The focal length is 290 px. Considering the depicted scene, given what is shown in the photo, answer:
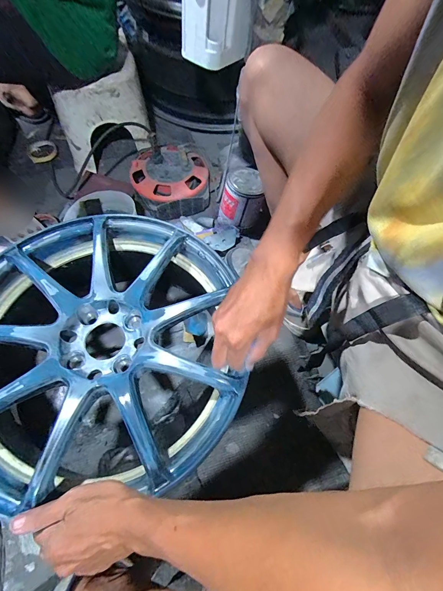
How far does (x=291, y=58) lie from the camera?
16.47 inches

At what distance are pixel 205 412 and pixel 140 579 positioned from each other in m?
0.197

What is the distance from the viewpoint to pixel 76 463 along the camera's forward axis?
0.503 metres

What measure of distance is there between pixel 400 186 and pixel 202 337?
460mm

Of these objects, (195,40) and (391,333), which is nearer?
(391,333)

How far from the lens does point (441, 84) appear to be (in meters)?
0.204

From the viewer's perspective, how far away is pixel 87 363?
0.420m

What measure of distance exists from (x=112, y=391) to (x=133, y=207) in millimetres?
433

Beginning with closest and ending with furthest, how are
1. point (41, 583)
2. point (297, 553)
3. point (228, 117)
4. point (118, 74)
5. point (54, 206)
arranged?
point (297, 553) < point (41, 583) < point (118, 74) < point (54, 206) < point (228, 117)

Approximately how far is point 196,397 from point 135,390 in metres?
0.195

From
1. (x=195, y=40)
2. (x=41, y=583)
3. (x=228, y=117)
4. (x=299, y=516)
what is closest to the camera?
(x=299, y=516)

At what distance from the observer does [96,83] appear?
2.108 feet

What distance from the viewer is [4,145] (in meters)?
0.765

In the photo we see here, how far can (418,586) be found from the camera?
116 millimetres

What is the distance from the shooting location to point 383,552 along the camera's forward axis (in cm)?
13.3

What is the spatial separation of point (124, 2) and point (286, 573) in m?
1.241

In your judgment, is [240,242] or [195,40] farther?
[240,242]

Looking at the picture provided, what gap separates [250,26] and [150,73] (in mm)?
397

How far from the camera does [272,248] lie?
327 millimetres

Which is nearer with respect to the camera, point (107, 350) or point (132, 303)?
point (132, 303)

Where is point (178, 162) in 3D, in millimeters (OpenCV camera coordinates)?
(-111, -343, 742)

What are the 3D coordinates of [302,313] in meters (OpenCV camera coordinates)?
(0.167, 0.037, 0.592)

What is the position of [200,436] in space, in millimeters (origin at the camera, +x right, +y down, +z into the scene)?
(-27, 181, 368)
